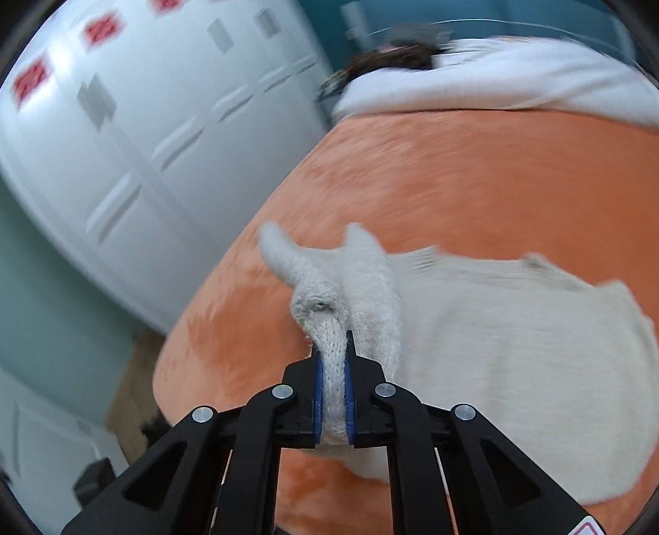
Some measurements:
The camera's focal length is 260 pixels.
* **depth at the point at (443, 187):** 43.6 centimetres
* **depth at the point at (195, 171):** 101.5 centimetres
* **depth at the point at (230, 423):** 6.7 centimetres
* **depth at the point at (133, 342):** 130.2 centimetres
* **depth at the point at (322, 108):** 160.4 centimetres
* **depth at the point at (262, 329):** 38.7 centimetres
